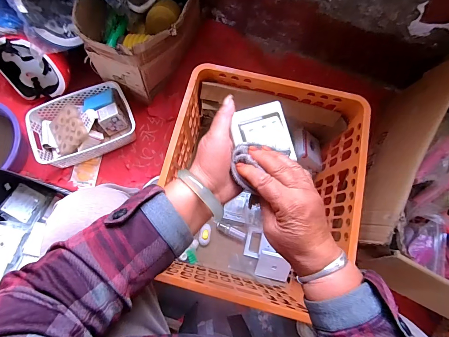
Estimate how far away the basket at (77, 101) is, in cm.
83.0
